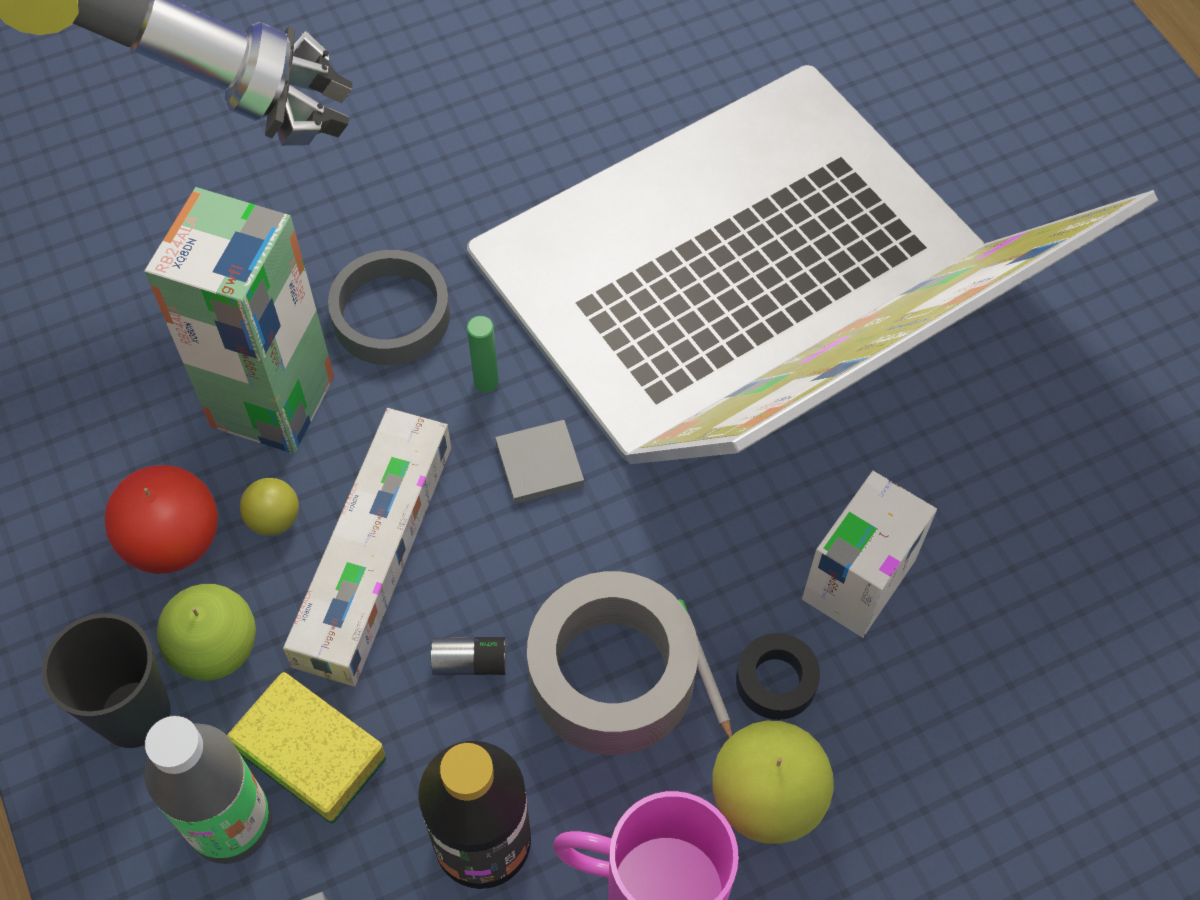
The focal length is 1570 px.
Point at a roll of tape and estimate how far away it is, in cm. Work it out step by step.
Location: (385, 268)
Endpoints: (331, 317), (447, 297)
Size in pixels = sqrt((447 - 331)**2 + (317 - 297)**2) = 118 px
Actual size ~ 9.0 cm
Depth = focal length * actual size / size in pixels = 1570 * 9.0 / 118 = 119.7 cm
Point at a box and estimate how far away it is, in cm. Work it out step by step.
Location: (867, 553)
Endpoints: (826, 614), (907, 491)
Size in pixels = sqrt((907 - 826)**2 + (614 - 491)**2) = 147 px
Actual size ~ 10.7 cm
Depth = focal length * actual size / size in pixels = 1570 * 10.7 / 147 = 114.3 cm
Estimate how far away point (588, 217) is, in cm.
127.0
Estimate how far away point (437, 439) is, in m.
1.14
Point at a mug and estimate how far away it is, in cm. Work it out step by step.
Location: (661, 851)
Endpoints: (553, 845), (736, 845)
Size in pixels = 736 - 553 = 183 px
Actual size ~ 11.2 cm
Depth = focal length * actual size / size in pixels = 1570 * 11.2 / 183 = 96.1 cm
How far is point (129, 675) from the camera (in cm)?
107.6
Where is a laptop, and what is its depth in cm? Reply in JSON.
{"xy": [750, 271], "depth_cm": 124.5}
